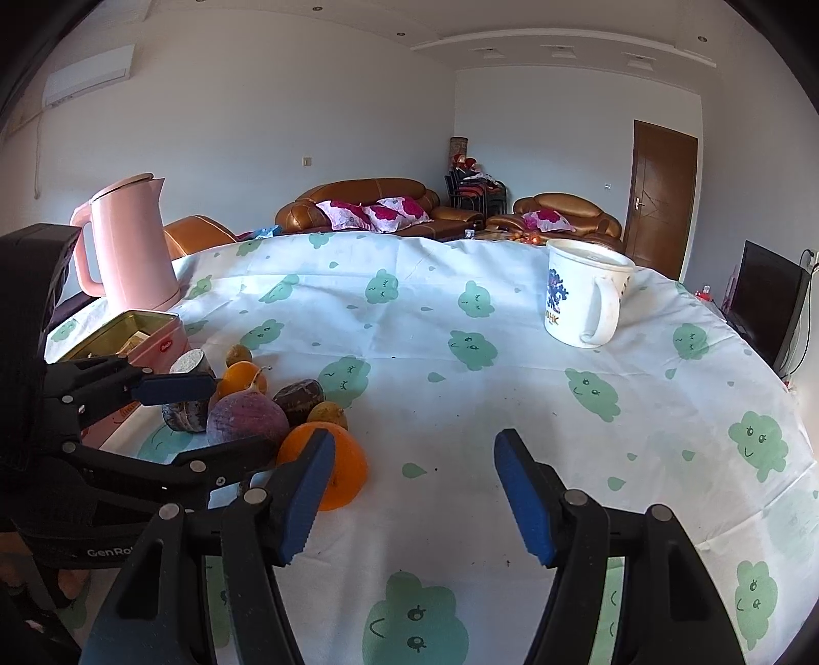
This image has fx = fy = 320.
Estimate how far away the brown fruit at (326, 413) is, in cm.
19.2
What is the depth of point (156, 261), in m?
0.355
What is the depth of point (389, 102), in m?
2.852
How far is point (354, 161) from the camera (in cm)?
289.8
